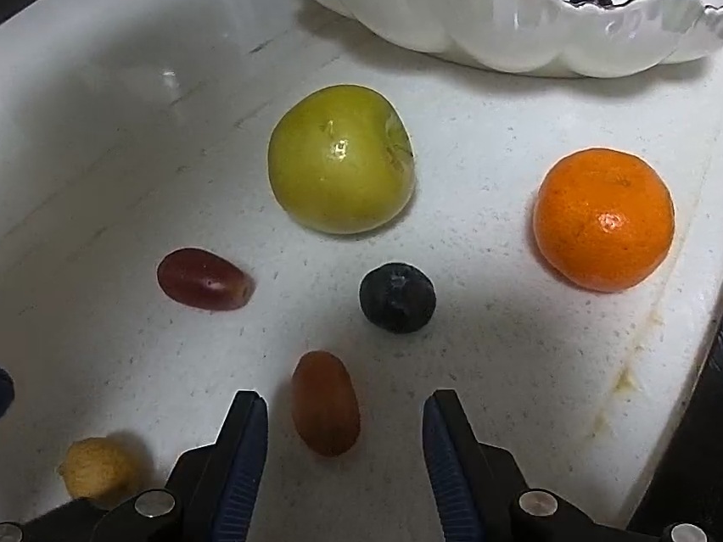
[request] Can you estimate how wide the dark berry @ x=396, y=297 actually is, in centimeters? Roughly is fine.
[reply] 2
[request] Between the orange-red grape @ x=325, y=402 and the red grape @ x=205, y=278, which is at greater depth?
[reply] red grape
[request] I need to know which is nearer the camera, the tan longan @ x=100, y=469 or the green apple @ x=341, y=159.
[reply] tan longan
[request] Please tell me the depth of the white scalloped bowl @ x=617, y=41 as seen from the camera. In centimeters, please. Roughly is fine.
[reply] 16
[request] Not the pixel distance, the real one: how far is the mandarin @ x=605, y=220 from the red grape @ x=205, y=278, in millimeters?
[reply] 120
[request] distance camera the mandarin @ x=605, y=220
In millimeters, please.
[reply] 132
